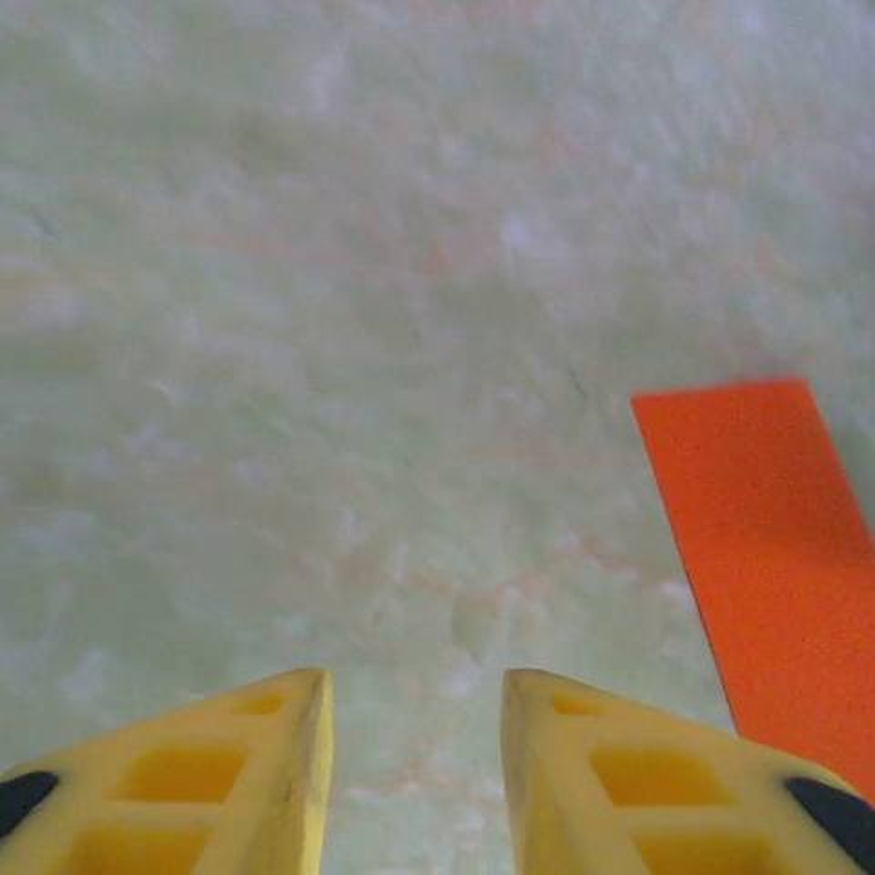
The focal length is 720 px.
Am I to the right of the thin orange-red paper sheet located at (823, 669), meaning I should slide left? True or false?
false

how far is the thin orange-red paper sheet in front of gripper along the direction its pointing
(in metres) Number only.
0.13

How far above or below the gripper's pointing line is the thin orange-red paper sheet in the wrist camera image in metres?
down 0.14

